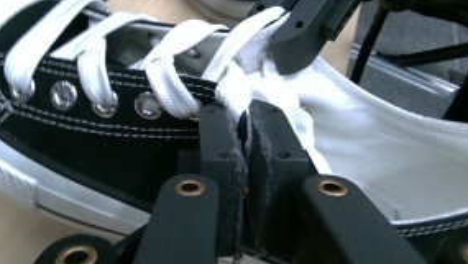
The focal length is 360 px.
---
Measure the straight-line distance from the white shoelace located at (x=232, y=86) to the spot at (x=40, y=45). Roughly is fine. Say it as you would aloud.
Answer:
Seven centimetres
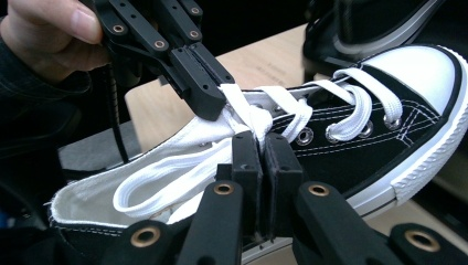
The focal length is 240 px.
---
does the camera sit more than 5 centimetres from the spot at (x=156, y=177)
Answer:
Yes
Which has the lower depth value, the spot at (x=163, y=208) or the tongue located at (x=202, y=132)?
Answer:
The spot at (x=163, y=208)
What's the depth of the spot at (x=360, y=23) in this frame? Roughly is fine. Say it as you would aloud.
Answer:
Twenty-two centimetres
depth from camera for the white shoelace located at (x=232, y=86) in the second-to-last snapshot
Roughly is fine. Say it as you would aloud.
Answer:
Eleven centimetres
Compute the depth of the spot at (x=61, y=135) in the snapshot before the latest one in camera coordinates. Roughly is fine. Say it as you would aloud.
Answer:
Eleven centimetres
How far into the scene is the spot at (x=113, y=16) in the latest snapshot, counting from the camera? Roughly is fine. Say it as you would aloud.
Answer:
Fifteen centimetres
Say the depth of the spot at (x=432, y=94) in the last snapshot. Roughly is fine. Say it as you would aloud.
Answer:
Twelve centimetres
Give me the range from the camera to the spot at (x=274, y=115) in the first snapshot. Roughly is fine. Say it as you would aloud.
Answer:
Ten centimetres
